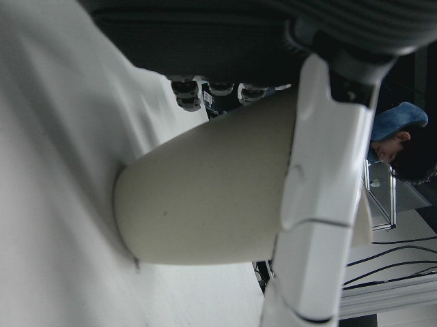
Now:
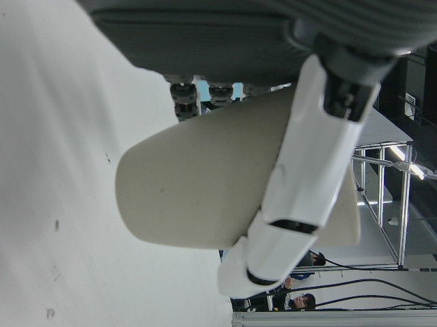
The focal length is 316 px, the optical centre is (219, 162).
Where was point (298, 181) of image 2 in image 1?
moved
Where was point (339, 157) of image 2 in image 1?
moved
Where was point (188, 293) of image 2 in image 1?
[240, 299]
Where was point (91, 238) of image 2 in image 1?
[168, 269]
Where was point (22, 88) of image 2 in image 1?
[64, 70]
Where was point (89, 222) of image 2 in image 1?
hidden
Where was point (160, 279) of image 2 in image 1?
[222, 293]
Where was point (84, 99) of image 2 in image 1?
[126, 83]
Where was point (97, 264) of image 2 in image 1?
[179, 300]
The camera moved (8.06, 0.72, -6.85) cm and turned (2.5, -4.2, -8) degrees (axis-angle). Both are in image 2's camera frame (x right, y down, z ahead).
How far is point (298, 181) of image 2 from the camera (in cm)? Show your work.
Match in image 1: it moved, so can't triangulate
Estimated depth ~ 8.1 cm
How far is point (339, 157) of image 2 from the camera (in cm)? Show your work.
Match in image 1: it moved, so can't triangulate
Estimated depth ~ 7.6 cm
